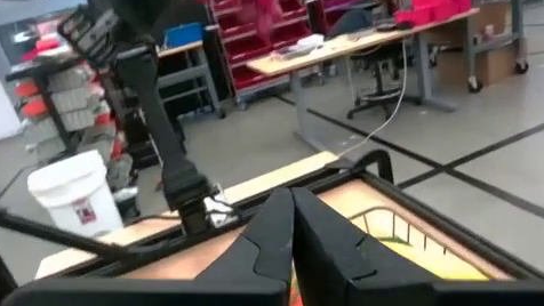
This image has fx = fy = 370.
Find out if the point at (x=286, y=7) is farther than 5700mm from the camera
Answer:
no
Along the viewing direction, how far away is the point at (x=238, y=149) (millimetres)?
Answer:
3498mm
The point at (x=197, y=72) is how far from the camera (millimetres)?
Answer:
4412mm
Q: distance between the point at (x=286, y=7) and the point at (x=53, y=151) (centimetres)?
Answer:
316cm
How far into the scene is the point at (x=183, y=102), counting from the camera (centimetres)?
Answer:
450cm
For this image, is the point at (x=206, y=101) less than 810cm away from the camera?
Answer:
yes
